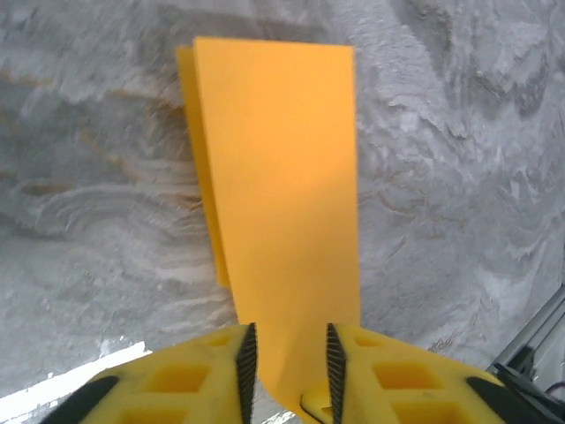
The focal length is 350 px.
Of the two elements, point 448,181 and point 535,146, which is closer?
point 448,181

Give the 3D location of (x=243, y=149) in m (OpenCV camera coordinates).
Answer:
(-0.019, -0.027, 0.148)

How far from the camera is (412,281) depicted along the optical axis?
27.7 centimetres

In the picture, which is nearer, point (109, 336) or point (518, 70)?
point (109, 336)

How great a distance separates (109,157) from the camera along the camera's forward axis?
131 mm

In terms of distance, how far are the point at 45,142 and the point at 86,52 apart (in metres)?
0.036

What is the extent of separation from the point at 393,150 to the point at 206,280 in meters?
0.158

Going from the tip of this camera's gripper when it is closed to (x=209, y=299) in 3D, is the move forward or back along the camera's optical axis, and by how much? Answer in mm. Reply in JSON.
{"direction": "forward", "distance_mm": 72}

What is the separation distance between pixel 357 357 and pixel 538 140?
0.491m

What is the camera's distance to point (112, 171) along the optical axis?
0.132 m

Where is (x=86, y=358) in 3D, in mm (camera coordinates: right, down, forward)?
(-78, 57, 133)

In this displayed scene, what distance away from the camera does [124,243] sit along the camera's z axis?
0.138 metres

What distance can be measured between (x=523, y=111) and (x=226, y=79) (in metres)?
0.399

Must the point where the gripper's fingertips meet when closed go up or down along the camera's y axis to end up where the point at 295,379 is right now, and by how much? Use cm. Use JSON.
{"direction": "down", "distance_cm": 5.4}

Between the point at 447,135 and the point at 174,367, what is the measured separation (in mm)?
287

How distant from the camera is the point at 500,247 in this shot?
1.276 feet

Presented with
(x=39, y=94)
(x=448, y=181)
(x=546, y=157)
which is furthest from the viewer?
(x=546, y=157)

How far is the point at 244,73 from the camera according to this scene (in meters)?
0.141

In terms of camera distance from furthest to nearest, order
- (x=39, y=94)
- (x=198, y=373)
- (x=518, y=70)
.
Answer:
(x=518, y=70) → (x=39, y=94) → (x=198, y=373)

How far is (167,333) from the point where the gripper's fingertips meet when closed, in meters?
0.083

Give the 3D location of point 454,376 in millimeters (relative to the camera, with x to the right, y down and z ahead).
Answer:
(30, 30, 62)

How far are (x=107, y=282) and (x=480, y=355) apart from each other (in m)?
0.405

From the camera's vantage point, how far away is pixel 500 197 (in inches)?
14.75

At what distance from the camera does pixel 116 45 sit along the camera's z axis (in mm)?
129

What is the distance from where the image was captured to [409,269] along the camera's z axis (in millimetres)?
273

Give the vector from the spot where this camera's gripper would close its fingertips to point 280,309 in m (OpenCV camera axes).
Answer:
(-0.005, 0.014, 0.083)
